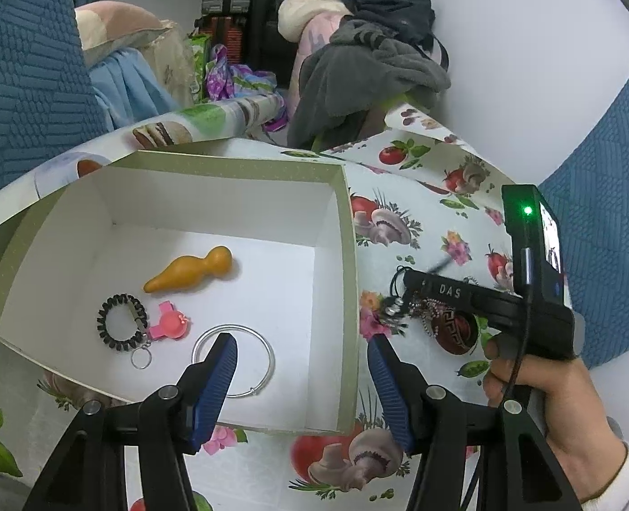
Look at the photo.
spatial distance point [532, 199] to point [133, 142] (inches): 11.9
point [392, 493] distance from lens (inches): 6.7
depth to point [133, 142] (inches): 7.0
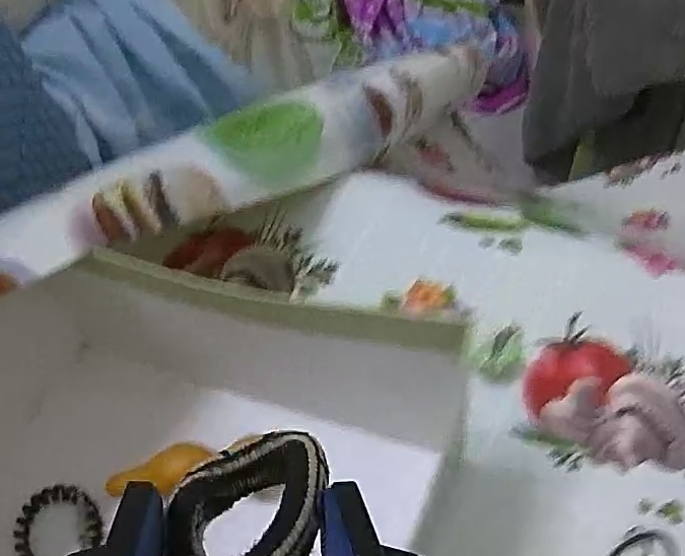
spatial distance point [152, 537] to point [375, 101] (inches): 16.5
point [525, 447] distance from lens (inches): 11.2
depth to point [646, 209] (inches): 23.8
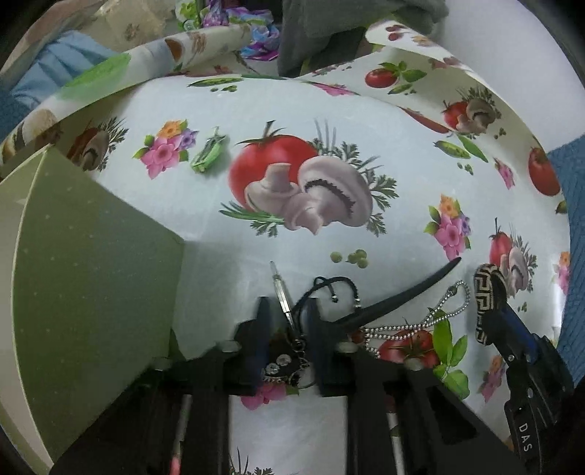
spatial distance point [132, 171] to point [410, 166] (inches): 8.9
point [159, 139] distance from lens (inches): 5.9
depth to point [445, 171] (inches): 6.3
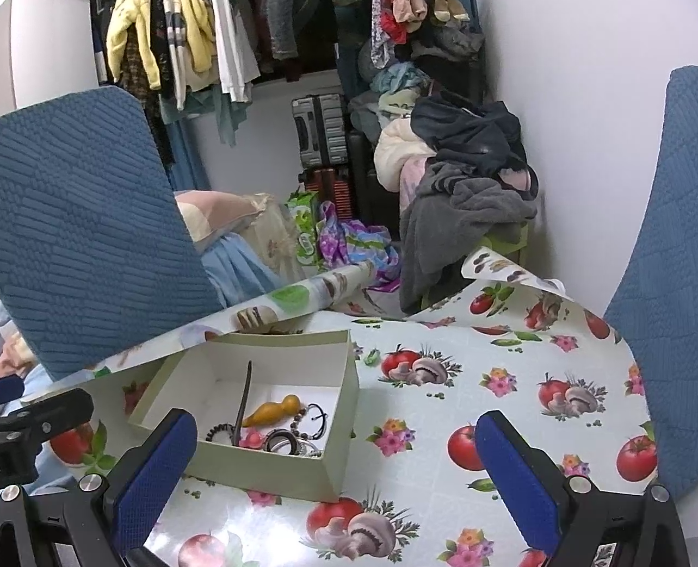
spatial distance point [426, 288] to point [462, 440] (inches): 27.5
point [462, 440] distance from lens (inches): 14.2
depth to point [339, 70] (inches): 70.2
